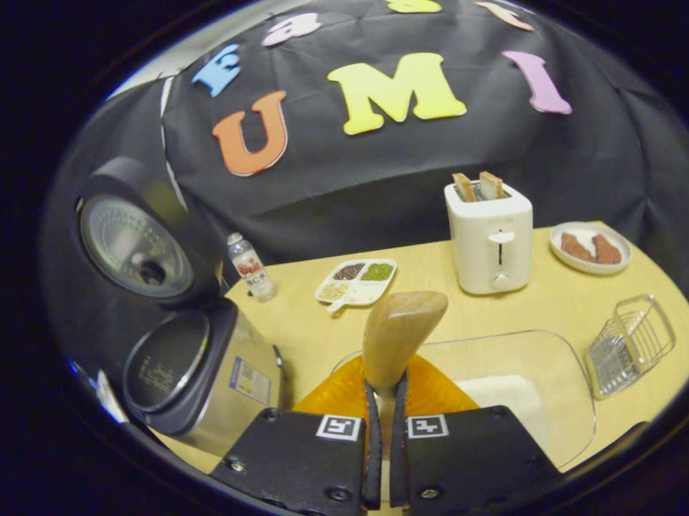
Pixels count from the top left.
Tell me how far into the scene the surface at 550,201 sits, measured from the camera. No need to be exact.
Estimated at 0.48 m.

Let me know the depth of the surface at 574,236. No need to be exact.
It's 0.33 m away.

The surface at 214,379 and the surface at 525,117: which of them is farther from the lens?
The more distant is the surface at 525,117.

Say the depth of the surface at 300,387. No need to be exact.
It's roughly 0.29 m from the lens.

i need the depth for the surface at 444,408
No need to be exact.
0.07 m or so.

